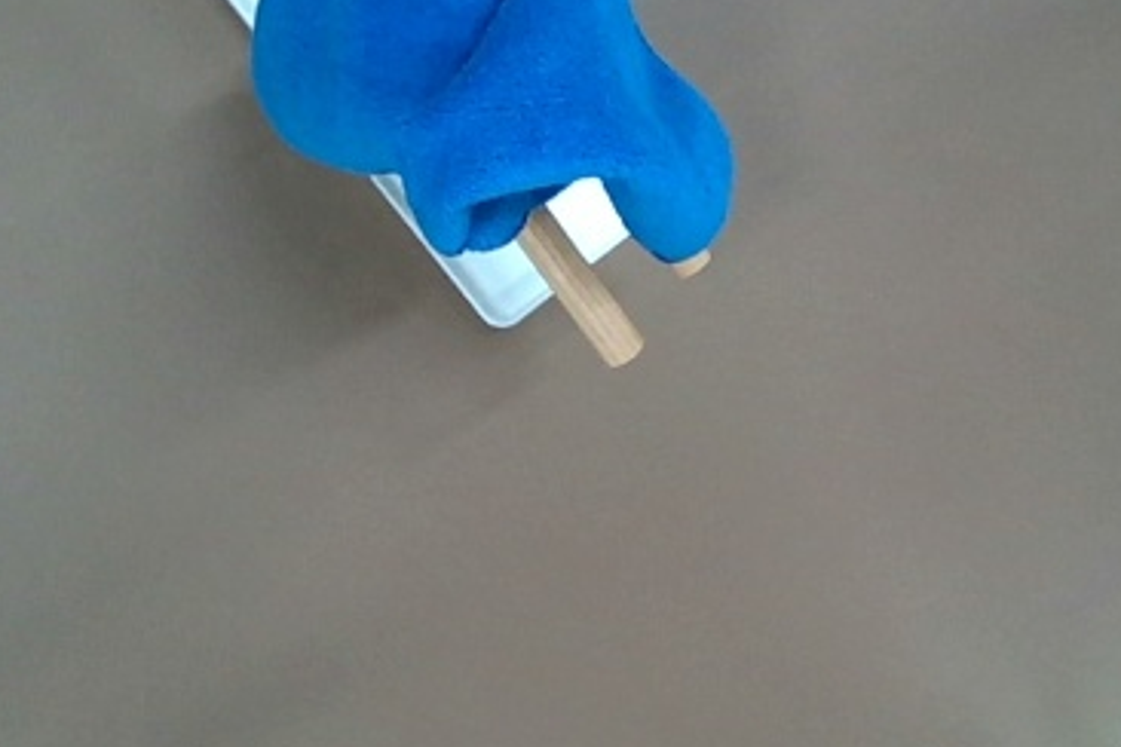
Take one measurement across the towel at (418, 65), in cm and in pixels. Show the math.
Actual size ≈ 12.0 cm
Endpoints: (254, 61), (674, 72)
Size in the image = √((674 - 254)² + (72 - 61)²) = 420 px
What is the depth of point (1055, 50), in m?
0.557
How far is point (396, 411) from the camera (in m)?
0.506
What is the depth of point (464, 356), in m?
0.510
